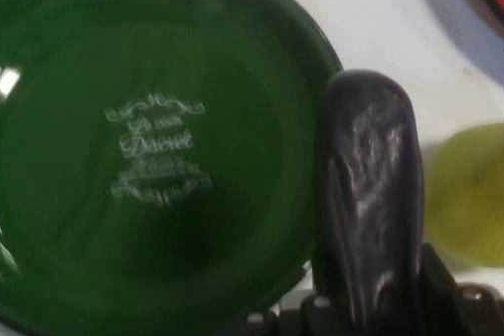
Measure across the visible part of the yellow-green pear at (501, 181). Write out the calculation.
True size ≈ 7.0 cm
Endpoints: (500, 267), (502, 123)
Size in the image = √((502 − 500)² + (267 − 123)²) = 144 px
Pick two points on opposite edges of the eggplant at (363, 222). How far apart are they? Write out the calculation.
True size ≈ 3.0 cm
Endpoints: (316, 225), (421, 219)
Size in the image = √((421 − 316)² + (225 − 219)²) = 105 px
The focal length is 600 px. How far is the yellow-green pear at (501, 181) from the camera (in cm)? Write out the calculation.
Distance = focal length × true size / size in the image = 600 × 7.0 / 144 = 29.2 cm
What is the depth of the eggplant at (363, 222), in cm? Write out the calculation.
Distance = focal length × true size / size in the image = 600 × 3.0 / 105 = 17.1 cm
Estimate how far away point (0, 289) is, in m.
0.296
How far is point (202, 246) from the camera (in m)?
0.319
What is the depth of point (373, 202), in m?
0.166
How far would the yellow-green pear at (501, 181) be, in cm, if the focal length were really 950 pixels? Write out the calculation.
Distance = focal length × true size / size in the image = 950 × 7.0 / 144 = 46.2 cm
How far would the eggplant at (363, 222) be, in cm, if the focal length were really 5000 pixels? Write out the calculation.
Distance = focal length × true size / size in the image = 5000 × 3.0 / 105 = 142.9 cm
